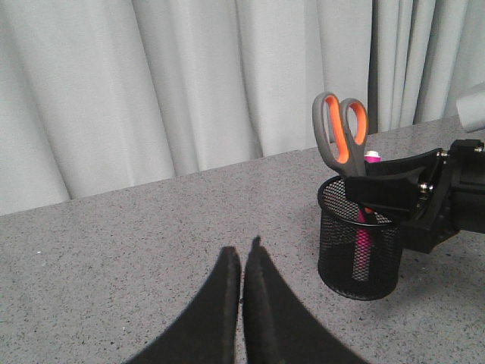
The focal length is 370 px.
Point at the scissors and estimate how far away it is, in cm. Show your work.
Position in the image: (349, 163)
Opposite edges: (340, 103), (340, 174)
Span in pixels = 174 - 103 = 71 px
Actual span ≈ 6.1 cm
Distance from the camera = focal length · actual span / span in pixels = 370 · 6.1 / 71 = 31.8 cm
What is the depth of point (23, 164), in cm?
50.9
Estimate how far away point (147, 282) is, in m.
0.41
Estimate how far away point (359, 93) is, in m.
0.69
